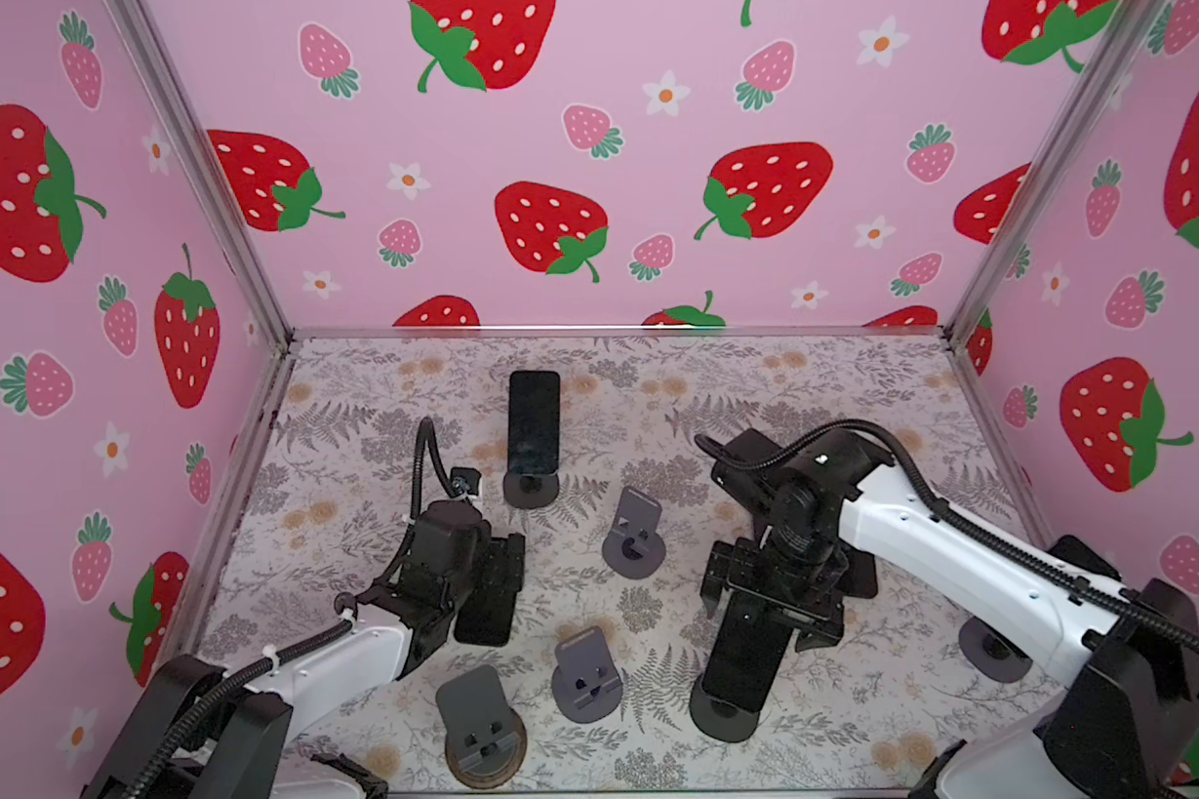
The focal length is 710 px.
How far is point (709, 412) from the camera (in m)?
1.13
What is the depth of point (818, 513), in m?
0.57
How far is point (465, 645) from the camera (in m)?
0.89
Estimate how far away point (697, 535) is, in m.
0.99
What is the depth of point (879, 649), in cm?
88.7
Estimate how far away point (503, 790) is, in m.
0.79
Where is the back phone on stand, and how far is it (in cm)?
(534, 397), 99.1 cm
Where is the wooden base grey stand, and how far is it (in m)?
(487, 741), 0.760 m
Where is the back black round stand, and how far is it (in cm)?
(522, 489), 103.3 cm
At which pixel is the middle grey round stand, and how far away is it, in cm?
(634, 547), 91.4 cm
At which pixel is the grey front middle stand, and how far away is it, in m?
(586, 685), 0.803 m
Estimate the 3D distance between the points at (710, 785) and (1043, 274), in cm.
86.3
